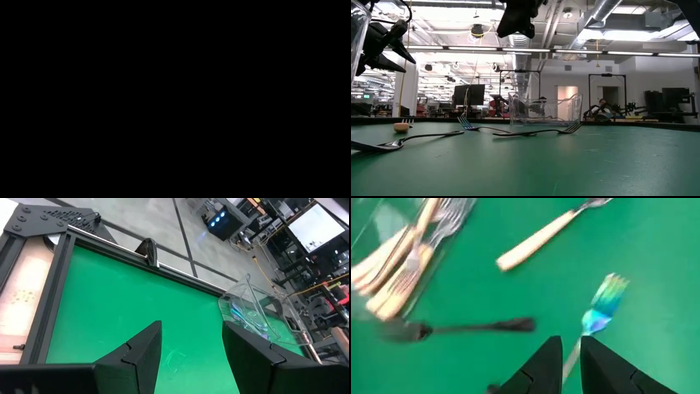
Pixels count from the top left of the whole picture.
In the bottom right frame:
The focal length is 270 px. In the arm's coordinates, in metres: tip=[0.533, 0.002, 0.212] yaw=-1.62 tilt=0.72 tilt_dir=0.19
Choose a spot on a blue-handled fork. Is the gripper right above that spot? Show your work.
Blue-handled fork: pixel (602, 305)
Spot straight below the gripper: (590, 378)
Offset right in the picture ≈ 0.019 m
Offset up in the picture ≈ 0.081 m
Picture right, in the arm's axes = (cos(yaw), sin(yaw)) = (cos(-1.62), sin(-1.62)) = (-0.049, -0.999)
Picture up, in the arm's axes = (-sin(yaw), cos(yaw)) = (0.999, -0.049)
Move = offset right · picture right + offset up · picture up = 0.019 · (-0.049, -0.999) + 0.081 · (0.999, -0.049) = (0.080, -0.023) m
Target = tip + move = (0.533, 0.002) + (0.080, -0.023) = (0.613, -0.021) m
Length of the move = √(0.080² + (-0.023)²) = 0.083 m
Lined up (within 0.02 m)? 0.083 ≥ 0.02, so no
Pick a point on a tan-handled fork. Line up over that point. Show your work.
Tan-handled fork: pixel (557, 225)
Spot straight below the gripper: (590, 378)
Offset right in the picture ≈ -0.030 m
Offset up in the picture ≈ 0.187 m
Picture right, in the arm's axes = (cos(yaw), sin(yaw)) = (cos(-1.62), sin(-1.62)) = (-0.049, -0.999)
Picture up, in the arm's axes = (-sin(yaw), cos(yaw)) = (0.999, -0.049)
Move = offset right · picture right + offset up · picture up = -0.030 · (-0.049, -0.999) + 0.187 · (0.999, -0.049) = (0.188, 0.021) m
Target = tip + move = (0.533, 0.002) + (0.188, 0.021) = (0.721, 0.023) m
Length of the move = √(0.188² + 0.021²) = 0.189 m
Lined up already (within 0.02 m)? 0.189 ≥ 0.02, so no
